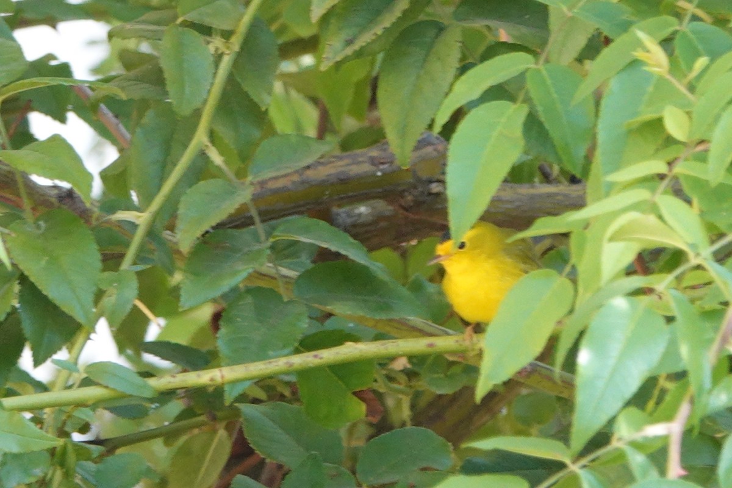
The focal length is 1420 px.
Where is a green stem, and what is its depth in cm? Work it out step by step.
Position in the image: (166, 430)
Endpoints: (100, 444), (238, 413)
Size in pixels = sqrt((238 - 100)^2 + (444 - 413)^2) = 141 px
Actual size: about 7.3 cm
Distance = focal length * actual size / size in pixels = 1420 * 7.3 / 141 = 73.5 cm
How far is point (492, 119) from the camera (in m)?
0.55
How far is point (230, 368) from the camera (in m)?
0.59
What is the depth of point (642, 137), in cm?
54.6
